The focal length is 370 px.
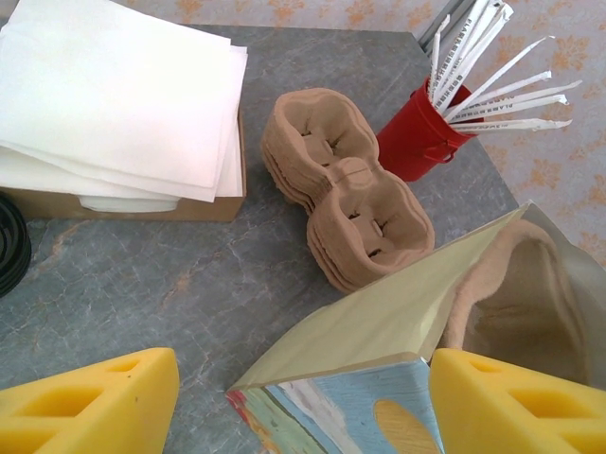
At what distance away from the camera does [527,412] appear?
6.1 cm

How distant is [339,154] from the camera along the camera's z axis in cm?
42.1

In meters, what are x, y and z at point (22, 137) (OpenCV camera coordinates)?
(-0.220, -0.072, 0.294)

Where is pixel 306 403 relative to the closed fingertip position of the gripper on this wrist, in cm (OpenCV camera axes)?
(0.3, 5.7, 9.9)

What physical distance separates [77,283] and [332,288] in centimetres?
25.4

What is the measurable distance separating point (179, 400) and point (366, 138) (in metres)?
0.312

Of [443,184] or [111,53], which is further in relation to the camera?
[443,184]

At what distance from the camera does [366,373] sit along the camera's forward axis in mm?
135

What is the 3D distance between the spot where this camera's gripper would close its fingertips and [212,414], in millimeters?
276

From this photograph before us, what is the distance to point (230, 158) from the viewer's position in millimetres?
374

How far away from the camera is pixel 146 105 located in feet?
1.166

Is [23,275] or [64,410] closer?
[64,410]

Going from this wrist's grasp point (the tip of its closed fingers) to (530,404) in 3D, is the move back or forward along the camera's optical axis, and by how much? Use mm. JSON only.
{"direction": "back", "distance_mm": 23}

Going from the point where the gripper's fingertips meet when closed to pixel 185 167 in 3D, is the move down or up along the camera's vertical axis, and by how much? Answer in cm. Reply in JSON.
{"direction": "up", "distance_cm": 9.1}

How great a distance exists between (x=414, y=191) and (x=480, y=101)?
0.143 metres

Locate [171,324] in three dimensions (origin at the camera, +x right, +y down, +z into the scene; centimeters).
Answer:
(-11.6, 8.9, 34.1)

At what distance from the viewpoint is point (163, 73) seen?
1.239 ft

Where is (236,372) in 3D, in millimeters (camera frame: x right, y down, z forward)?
(-58, 135, 346)

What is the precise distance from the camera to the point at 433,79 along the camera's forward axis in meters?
0.425

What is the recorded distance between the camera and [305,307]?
39.9 centimetres

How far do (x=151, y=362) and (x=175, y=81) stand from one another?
36.1 cm

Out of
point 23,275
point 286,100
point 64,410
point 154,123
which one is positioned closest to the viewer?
point 64,410

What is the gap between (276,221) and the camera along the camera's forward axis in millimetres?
429

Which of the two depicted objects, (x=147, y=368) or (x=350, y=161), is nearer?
(x=147, y=368)

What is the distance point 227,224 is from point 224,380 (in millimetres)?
158

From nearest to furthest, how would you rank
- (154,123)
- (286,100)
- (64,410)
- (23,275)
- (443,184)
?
(64,410) < (23,275) < (154,123) < (286,100) < (443,184)

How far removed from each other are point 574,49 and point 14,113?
2.366ft
